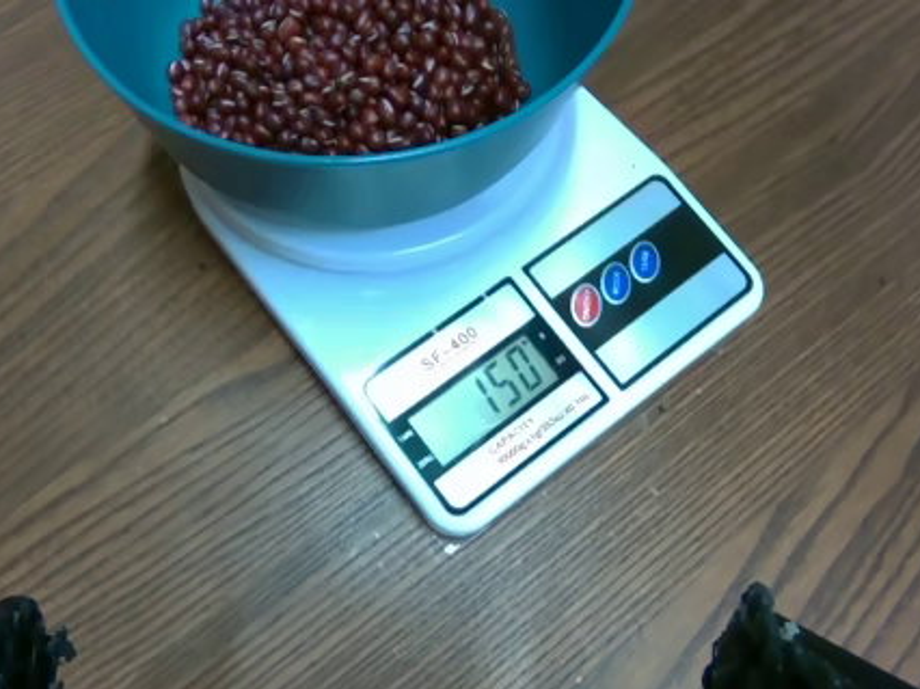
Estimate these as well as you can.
Question: How much reach is still needed along the approach axis to get level with the beans at x=348, y=63? No need to be exact.
Answer: 0.19 metres

Question: How much reach is still needed along the approach axis to get level with the scale at x=651, y=325? No need to be exact.
Answer: 0.16 metres

Question: How much reach is still needed along the approach axis to get level with the bowl at x=348, y=195? No need to be exact.
Answer: 0.12 metres

Question: how far sideways is the scale at x=651, y=325 from the tool tip
No need to be exact.
Answer: 0.09 metres to the right

Question: To aim at the bowl at x=348, y=195, where should the TCP go, across and up or down? No need to be exact.
Answer: 0.01 metres to the left, 0.04 metres up

Question: Is moving up or moving down in the wrist cam view what aims the gripper at the beans at x=348, y=63?
Answer: up

